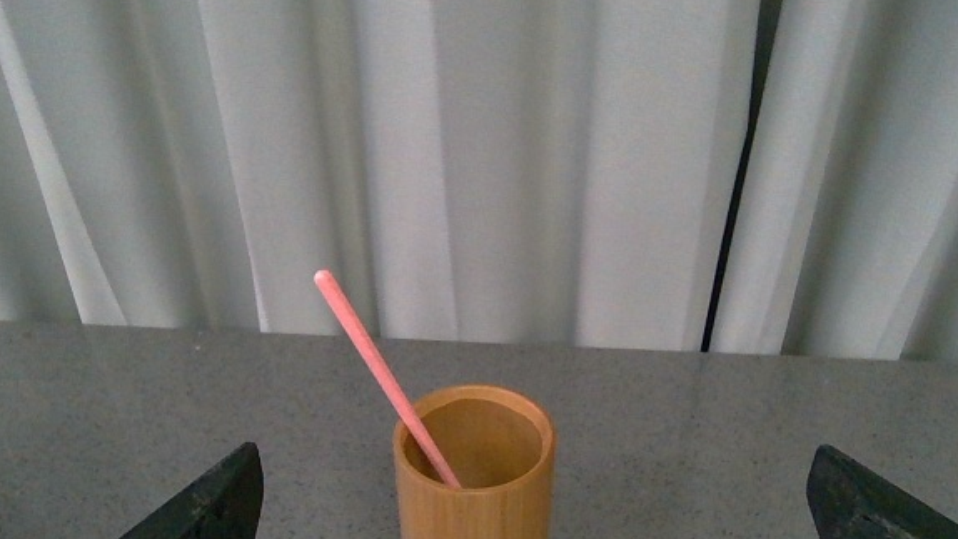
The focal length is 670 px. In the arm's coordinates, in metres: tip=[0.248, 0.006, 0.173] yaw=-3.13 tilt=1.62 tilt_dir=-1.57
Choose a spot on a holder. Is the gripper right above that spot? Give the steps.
Holder: at (471, 524)
Where the gripper would land: below the image
Gap right in the image ≈ -0.009 m
Gap up in the image ≈ 0.148 m
Image right, in the arm's axes = (cos(yaw), sin(yaw)) = (cos(-3.13), sin(-3.13)) = (-1.000, -0.012)
Image up, in the arm's axes = (-sin(yaw), cos(yaw)) = (0.012, -1.000)
Move = gap right * image right + gap up * image up = -0.009 * (-1.000, -0.012) + 0.148 * (0.012, -1.000) = (0.011, -0.148) m
Target = tip + move = (0.248, 0.006) + (0.011, -0.148) = (0.259, -0.142) m
Distance to move = sqrt(0.011^2 + (-0.148)^2) = 0.148 m
Lined up (within 0.02 m)? 0.148 >= 0.02, so no
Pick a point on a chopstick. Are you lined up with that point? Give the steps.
Chopstick: at (381, 374)
Where the gripper would land: below the image
Gap right in the image ≈ -0.052 m
Gap up in the image ≈ 0.193 m
Image right, in the arm's axes = (cos(yaw), sin(yaw)) = (cos(-3.13), sin(-3.13)) = (-1.000, -0.012)
Image up, in the arm's axes = (-sin(yaw), cos(yaw)) = (0.012, -1.000)
Move = gap right * image right + gap up * image up = -0.052 * (-1.000, -0.012) + 0.193 * (0.012, -1.000) = (0.054, -0.192) m
Target = tip + move = (0.248, 0.006) + (0.054, -0.192) = (0.302, -0.186) m
Distance to move = sqrt(0.054^2 + (-0.192)^2) = 0.199 m
Lined up (within 0.02 m)? 0.199 >= 0.02, so no
